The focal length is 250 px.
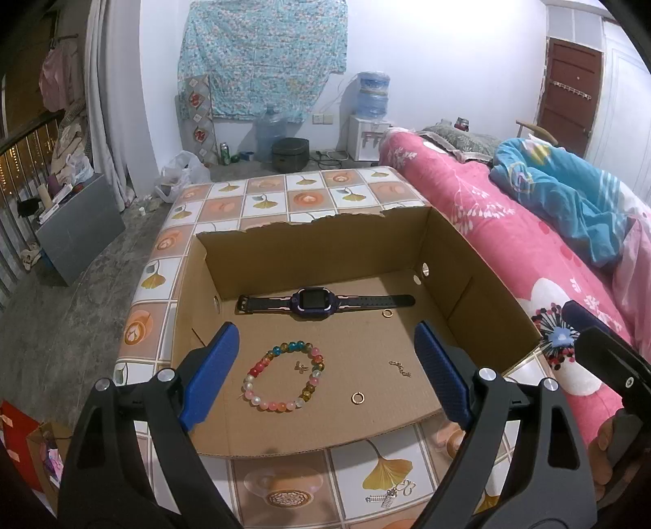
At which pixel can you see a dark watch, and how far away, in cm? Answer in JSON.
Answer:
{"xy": [313, 302], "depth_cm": 30.4}

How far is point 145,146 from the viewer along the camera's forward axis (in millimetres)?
1212

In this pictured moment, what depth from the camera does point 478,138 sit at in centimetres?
76.9

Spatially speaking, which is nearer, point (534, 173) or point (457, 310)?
point (457, 310)

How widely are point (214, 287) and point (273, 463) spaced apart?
0.709 ft

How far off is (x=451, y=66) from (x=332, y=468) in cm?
254.6

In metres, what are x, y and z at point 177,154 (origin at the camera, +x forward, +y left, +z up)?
(1.589, 1.191, 0.831)

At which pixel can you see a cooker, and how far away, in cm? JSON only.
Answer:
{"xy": [290, 154], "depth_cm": 159.5}

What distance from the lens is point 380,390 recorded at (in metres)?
0.24

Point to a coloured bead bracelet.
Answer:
(285, 381)

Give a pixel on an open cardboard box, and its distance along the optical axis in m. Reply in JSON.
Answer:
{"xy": [488, 301], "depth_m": 0.220}

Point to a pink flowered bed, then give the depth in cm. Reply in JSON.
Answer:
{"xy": [509, 228], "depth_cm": 41.3}

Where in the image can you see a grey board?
(81, 228)

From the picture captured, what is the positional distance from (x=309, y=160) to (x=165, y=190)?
1108 millimetres

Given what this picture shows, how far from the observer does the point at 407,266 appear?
36.3 centimetres

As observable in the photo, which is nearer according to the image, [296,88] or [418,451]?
[418,451]

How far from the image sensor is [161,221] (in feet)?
4.02

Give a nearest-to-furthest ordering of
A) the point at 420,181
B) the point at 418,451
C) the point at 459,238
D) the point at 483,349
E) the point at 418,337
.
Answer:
the point at 418,337 < the point at 418,451 < the point at 483,349 < the point at 459,238 < the point at 420,181

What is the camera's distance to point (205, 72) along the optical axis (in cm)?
137.5

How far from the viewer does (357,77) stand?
1563 mm

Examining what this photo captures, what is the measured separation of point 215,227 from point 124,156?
154.8 centimetres

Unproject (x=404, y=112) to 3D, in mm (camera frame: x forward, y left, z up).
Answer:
(1808, -657, 1263)

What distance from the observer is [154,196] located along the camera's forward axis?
140.2 centimetres
